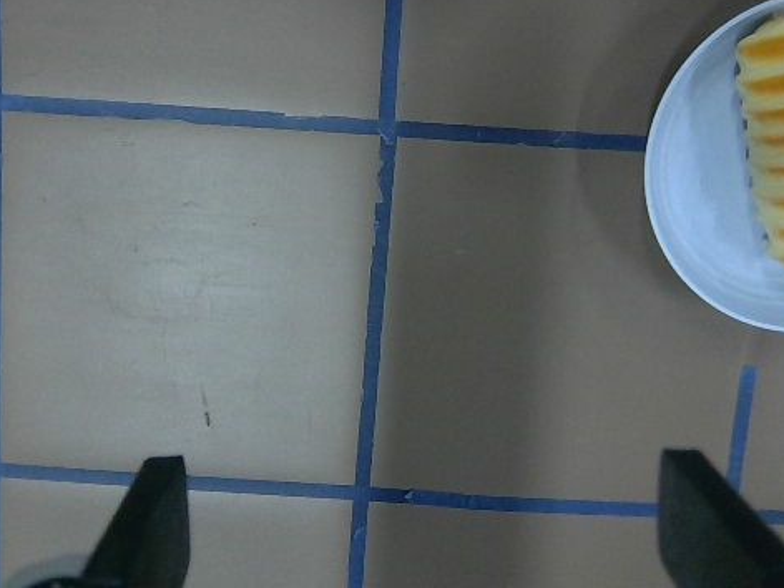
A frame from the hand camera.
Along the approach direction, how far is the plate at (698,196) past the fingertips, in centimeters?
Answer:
32
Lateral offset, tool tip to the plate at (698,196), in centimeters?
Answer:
19 right
